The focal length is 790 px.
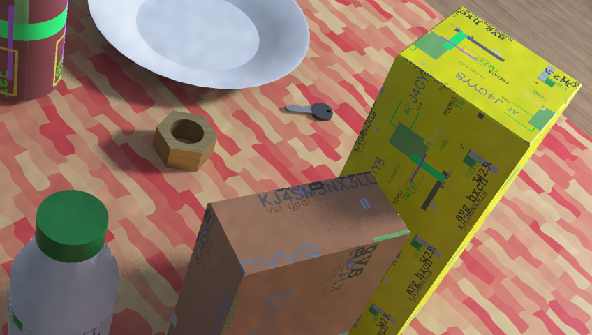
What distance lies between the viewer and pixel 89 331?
0.369 meters

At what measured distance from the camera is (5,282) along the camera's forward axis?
1.542 ft

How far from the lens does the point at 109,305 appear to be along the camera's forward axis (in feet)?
1.209

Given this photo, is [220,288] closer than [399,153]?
Yes

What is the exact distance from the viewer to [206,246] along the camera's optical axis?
343mm

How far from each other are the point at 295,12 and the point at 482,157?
36.5cm

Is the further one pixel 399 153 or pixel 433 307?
pixel 433 307

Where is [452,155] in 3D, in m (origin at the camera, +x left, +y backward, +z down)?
(-0.077, -0.386, -0.006)

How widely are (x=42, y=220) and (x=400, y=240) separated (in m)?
0.156

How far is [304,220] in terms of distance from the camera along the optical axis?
34.1 cm

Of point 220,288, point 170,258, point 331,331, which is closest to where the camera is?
point 220,288

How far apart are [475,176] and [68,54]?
0.365m

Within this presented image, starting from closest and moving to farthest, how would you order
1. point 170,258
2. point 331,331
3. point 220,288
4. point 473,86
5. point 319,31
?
1. point 220,288
2. point 473,86
3. point 331,331
4. point 170,258
5. point 319,31

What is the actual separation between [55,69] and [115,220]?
0.407 ft

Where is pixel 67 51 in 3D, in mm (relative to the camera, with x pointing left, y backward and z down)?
(179, -618, -90)

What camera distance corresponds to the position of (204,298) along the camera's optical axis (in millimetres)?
355

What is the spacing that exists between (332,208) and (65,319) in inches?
5.10

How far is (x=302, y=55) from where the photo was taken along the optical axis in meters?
0.661

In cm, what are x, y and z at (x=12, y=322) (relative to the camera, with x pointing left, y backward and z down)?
(13.4, -37.3, 7.3)

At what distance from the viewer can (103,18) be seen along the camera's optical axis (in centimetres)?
62.8

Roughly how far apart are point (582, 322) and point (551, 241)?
0.242ft

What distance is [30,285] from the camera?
0.348 metres
